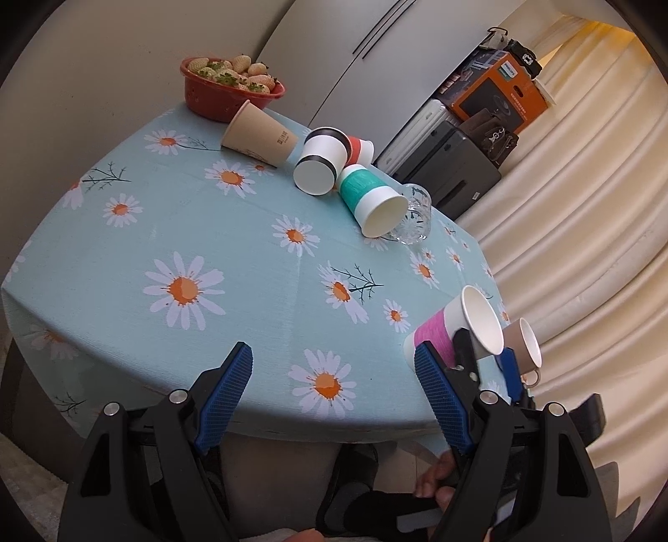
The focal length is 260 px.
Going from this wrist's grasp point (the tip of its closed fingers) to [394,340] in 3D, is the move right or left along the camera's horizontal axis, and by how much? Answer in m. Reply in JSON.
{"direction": "right", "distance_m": 0.063}

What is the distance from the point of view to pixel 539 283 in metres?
0.841

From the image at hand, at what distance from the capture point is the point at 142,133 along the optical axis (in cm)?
21.4

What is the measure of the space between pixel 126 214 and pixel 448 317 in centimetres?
30.2

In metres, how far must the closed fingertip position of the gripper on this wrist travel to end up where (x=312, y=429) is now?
0.100

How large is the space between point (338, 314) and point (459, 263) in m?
0.368

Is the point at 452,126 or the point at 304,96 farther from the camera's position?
the point at 304,96

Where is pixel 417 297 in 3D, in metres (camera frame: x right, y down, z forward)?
(0.110, 0.025, 0.333)

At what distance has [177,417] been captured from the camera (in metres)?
0.059

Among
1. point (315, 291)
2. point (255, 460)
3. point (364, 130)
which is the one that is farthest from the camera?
point (364, 130)

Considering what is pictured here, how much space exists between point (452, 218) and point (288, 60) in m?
1.336

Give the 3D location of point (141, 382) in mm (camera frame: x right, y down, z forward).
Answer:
(-128, 68, 125)

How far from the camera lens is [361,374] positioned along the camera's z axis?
21.6cm

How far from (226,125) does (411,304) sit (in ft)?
1.221

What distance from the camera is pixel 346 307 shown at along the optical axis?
0.251 metres

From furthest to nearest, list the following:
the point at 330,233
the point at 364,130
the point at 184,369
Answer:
the point at 364,130 > the point at 330,233 > the point at 184,369

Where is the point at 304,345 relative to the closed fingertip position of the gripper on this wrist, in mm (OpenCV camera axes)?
(-25, 18, 72)

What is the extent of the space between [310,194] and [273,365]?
22.7 cm

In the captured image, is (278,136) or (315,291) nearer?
(315,291)

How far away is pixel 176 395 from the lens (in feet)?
0.223

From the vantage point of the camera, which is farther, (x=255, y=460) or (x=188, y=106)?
(x=255, y=460)

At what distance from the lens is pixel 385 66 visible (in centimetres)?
109.0

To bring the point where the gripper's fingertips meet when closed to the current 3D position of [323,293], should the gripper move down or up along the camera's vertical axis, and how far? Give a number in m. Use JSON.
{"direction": "up", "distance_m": 0.021}

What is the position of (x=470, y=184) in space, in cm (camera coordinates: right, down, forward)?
(70.5, -49.4, 115.8)

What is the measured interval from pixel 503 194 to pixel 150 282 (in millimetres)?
1450

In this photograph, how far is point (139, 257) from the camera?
156 millimetres

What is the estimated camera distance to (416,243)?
0.423 m
